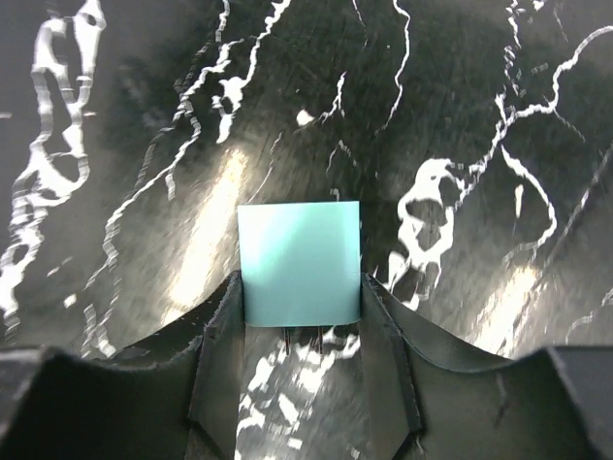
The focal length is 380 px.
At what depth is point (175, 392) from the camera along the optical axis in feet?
0.22

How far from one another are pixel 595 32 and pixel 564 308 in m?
0.10

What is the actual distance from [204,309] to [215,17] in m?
0.12

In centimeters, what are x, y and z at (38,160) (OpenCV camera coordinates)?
(-11.7, -3.0, 16.5)

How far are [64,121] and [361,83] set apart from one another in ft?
0.41

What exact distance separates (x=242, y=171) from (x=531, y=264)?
0.401 feet

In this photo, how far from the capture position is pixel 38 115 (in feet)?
0.54

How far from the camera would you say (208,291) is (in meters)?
0.16

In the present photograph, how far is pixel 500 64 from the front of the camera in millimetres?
143

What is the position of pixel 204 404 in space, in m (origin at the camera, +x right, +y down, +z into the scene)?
(-0.022, 0.038, 0.083)

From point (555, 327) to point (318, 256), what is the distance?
0.11m

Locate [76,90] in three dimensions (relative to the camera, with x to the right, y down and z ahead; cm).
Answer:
(-9.8, -5.9, 16.0)

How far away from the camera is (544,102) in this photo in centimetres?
14.3

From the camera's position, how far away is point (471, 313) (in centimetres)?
15.5

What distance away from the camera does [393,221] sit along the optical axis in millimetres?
154

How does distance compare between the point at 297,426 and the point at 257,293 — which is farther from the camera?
the point at 297,426

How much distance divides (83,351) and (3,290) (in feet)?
0.15

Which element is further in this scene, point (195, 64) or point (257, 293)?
point (195, 64)

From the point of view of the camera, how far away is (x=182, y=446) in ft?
0.23

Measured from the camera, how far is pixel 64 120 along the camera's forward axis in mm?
162

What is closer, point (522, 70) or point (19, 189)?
point (522, 70)
